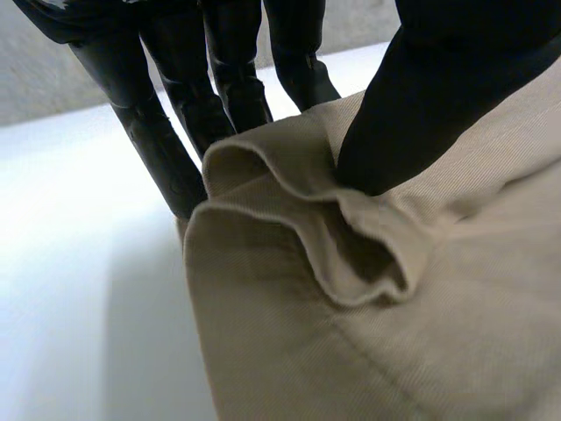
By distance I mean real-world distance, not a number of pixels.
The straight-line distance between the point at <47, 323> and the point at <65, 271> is 0.04 m.
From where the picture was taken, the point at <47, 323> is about 0.23 m away.
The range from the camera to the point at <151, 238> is 0.28 m.
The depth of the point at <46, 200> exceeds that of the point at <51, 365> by 0.11 m.
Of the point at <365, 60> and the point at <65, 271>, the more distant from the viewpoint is the point at <365, 60>.
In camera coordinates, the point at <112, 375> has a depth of 0.20 m.
